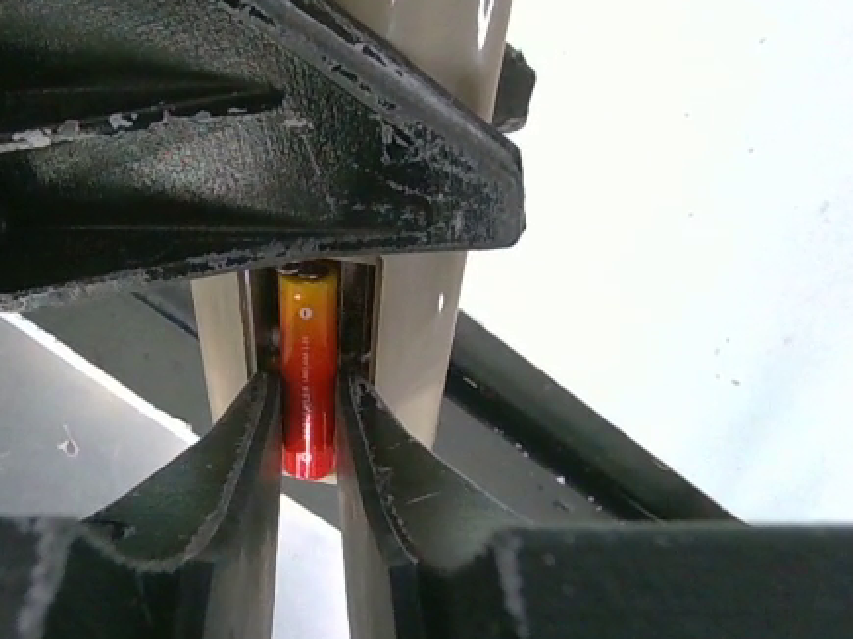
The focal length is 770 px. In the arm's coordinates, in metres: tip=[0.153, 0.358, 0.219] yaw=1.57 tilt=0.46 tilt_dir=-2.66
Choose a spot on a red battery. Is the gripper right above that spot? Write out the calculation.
Red battery: at (308, 283)
Spot straight below the gripper: (308, 384)
Error right in the image ≈ 0.002 m
Error up in the image ≈ 0.026 m
Image right, in the arm's axes = (cos(yaw), sin(yaw)) = (cos(1.57), sin(1.57)) = (0.001, 1.000)
Image up, in the arm's axes = (-sin(yaw), cos(yaw)) = (-1.000, 0.001)
Move = error right × image right + error up × image up = 0.002 × (0.001, 1.000) + 0.026 × (-1.000, 0.001) = (-0.026, 0.002) m
New position = tip + move = (0.153, 0.358) + (-0.026, 0.002) = (0.127, 0.360) m
Distance to move = √((-0.026)² + 0.002²) = 0.026 m
Lined up (within 0.02 m)? 0.026 ≥ 0.02, so no
